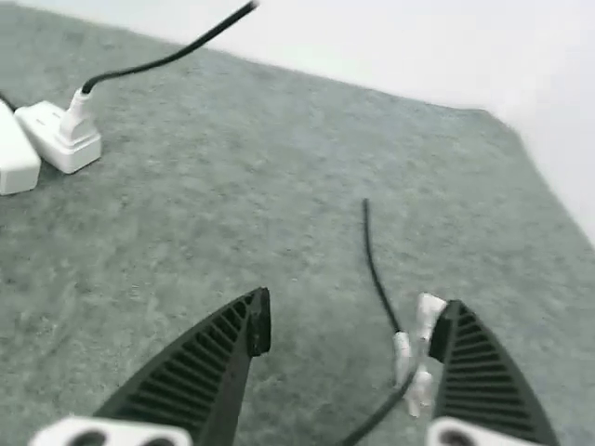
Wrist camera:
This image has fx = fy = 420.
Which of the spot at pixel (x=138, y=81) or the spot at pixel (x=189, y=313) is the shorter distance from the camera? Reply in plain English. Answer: The spot at pixel (x=189, y=313) sits closer.
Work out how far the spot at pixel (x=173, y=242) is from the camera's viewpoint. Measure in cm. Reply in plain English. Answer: About 26.4 cm from the camera.
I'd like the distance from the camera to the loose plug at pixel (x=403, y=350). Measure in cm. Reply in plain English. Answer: The camera is 26.8 cm from the loose plug at pixel (x=403, y=350).
